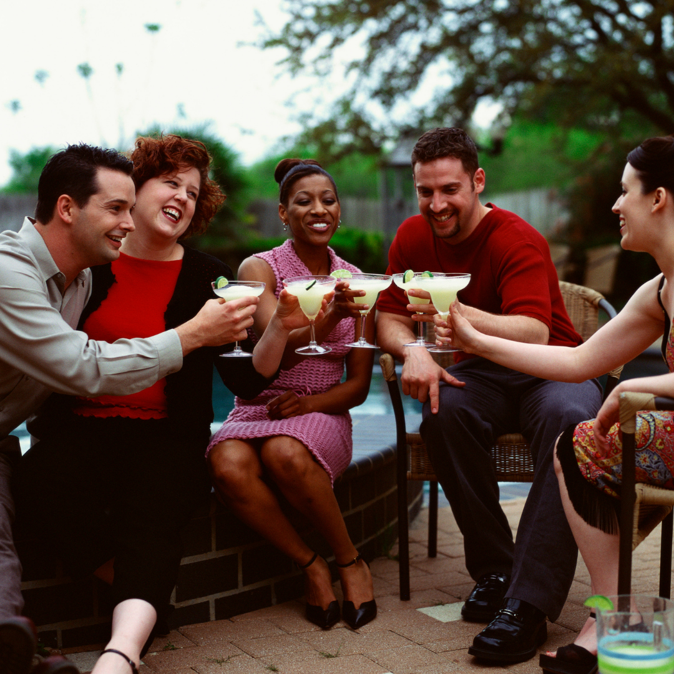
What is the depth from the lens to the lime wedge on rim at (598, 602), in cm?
160.0
